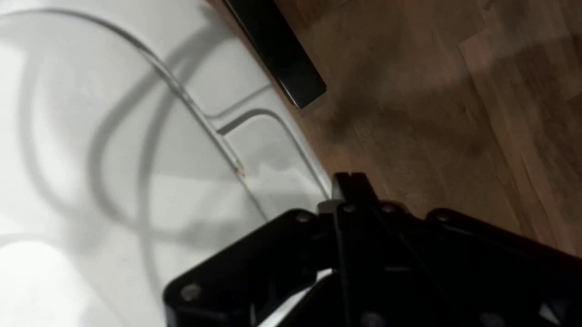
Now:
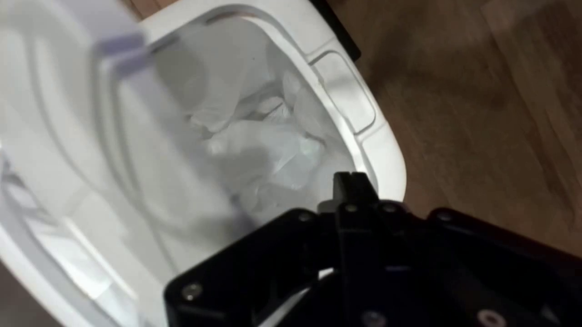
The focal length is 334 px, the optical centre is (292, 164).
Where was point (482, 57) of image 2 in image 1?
[459, 99]
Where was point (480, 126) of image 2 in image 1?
[456, 174]
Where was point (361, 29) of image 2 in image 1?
[328, 60]
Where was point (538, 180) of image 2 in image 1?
hidden
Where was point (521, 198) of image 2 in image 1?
hidden
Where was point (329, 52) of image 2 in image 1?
[255, 113]
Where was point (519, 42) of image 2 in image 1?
[498, 85]
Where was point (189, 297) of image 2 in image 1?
on the gripper
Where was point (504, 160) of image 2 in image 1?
[480, 213]
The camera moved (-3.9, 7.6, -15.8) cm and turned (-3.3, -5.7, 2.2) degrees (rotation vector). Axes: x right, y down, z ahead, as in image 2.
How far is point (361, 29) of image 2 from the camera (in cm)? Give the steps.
Match in image 1: (328, 60)
Lens distortion: small
Corrected for the turn = (328, 60) rotated by (3.3, 5.7, -2.2) degrees = (359, 35)
Disparity in y = 35 - 29 = 6 px, too small to triangulate
Estimated depth ~ 93.0 cm
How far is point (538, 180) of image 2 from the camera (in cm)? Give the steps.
Match in image 1: hidden, so can't triangulate
Estimated depth ~ 108.5 cm
